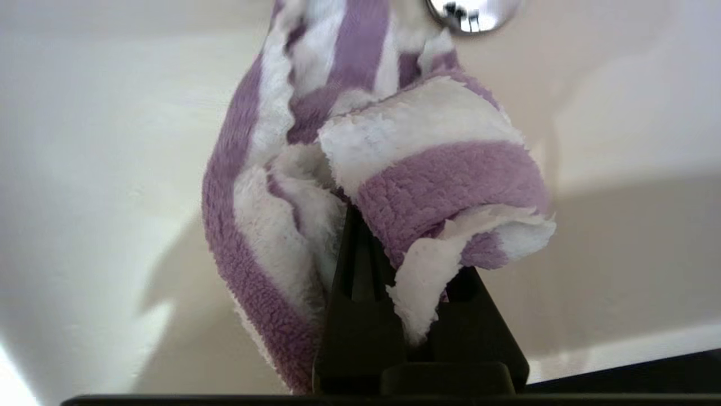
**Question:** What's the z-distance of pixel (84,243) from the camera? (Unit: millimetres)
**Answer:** 224

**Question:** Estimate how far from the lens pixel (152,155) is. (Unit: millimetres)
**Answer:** 245

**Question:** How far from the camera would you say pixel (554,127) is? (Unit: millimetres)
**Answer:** 257

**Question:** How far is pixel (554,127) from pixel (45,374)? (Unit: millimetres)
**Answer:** 365

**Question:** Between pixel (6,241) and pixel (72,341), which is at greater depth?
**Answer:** pixel (72,341)

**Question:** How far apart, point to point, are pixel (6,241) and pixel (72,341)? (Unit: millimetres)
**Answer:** 73

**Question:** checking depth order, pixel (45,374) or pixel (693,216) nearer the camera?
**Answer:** pixel (45,374)

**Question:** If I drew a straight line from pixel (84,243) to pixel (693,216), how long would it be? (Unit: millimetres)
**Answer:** 411

